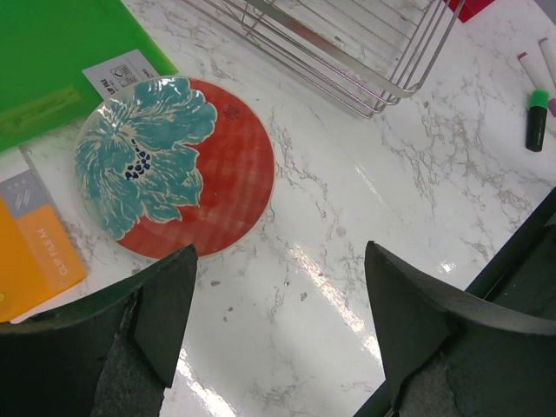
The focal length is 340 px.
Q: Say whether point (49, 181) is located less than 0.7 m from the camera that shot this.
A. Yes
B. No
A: A
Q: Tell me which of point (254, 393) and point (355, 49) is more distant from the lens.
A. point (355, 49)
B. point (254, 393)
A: A
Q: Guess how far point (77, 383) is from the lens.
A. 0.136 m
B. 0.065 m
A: B
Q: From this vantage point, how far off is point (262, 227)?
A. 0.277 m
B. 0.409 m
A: B
